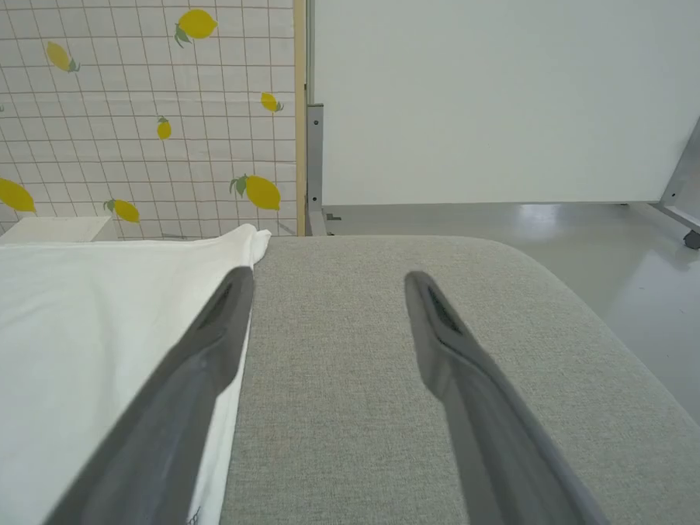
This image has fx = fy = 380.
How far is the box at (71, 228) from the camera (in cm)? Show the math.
Physical size ≈ 24.3 cm
Edges: (7, 230), (114, 228)
Apparent size = √((114 - 7)² + (230 - 228)²) = 107 px
Distance from the camera = focal length · physical size / apparent size = 380 · 24.3 / 107 = 86.3 cm
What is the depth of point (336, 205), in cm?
113.6
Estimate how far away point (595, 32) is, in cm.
91.1
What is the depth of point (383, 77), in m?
0.95
